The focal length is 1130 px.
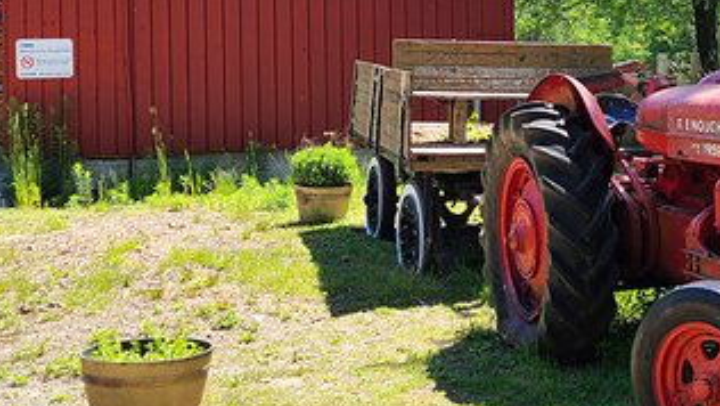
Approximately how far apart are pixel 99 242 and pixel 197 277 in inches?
75.3

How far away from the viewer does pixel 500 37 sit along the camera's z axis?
16748 millimetres

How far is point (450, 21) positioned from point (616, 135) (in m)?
10.1

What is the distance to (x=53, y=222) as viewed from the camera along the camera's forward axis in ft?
40.0

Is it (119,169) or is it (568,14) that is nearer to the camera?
(119,169)

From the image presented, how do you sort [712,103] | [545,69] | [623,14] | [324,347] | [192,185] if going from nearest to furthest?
[712,103] → [324,347] → [545,69] → [192,185] → [623,14]

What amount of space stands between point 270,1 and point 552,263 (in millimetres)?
11276

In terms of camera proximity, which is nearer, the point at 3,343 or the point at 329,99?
the point at 3,343

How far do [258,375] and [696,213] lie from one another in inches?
100

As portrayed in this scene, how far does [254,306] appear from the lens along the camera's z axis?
817 cm

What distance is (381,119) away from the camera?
9.70 metres

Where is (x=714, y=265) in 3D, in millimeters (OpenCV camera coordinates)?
(1519, 280, 4763)

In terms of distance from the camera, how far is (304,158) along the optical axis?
1155 centimetres

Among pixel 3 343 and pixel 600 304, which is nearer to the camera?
pixel 600 304

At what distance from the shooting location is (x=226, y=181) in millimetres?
14428

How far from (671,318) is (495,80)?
16.4 feet

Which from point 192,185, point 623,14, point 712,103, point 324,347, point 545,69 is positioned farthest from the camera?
point 623,14

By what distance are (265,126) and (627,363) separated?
11.0m

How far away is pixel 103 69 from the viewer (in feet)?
51.6

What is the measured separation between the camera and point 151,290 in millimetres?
8783

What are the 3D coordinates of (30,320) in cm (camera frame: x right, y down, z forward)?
(-216, 76, 818)

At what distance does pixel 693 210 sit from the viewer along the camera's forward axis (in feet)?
18.0

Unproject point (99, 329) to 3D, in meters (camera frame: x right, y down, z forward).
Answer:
(-1.64, 0.79, 7.76)
